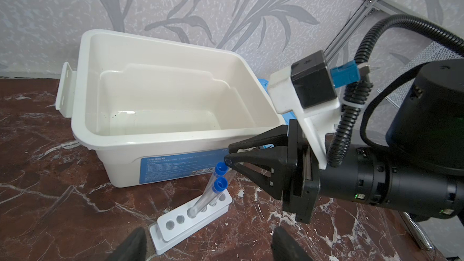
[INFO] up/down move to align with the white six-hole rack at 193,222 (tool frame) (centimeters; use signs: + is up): -16.6
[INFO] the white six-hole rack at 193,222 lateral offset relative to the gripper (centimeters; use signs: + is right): -2.4
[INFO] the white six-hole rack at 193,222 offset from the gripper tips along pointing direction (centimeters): 14.5
